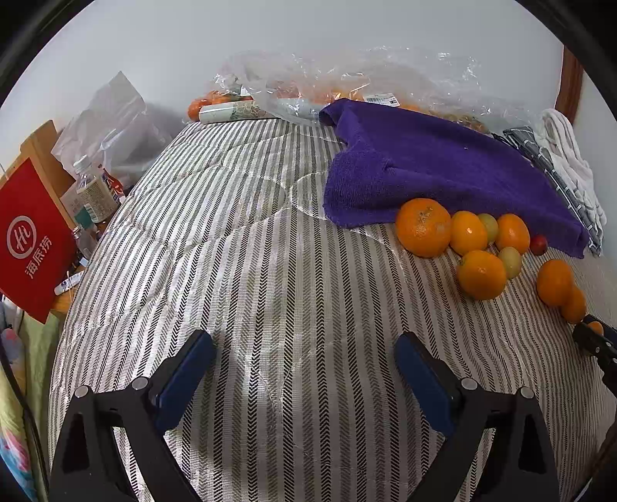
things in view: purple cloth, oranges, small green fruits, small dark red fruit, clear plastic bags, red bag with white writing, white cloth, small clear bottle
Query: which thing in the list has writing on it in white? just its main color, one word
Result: red
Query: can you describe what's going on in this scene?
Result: a two-fingered gripper with dark blue pads is open over a striped, padded surface. a group of orange fruits and a few small green and red ones sit on the right, next to a folded purple cloth. clear plastic bags are along the back, and there's a red bag and some bottles off to the left.
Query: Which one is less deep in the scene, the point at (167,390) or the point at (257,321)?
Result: Between the point at (167,390) and the point at (257,321), the one that comes first in depth is the point at (167,390).
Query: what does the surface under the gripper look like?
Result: it's a padded, quilted-looking fabric with dark and light stripes.
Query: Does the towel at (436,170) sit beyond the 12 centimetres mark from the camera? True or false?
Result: True.
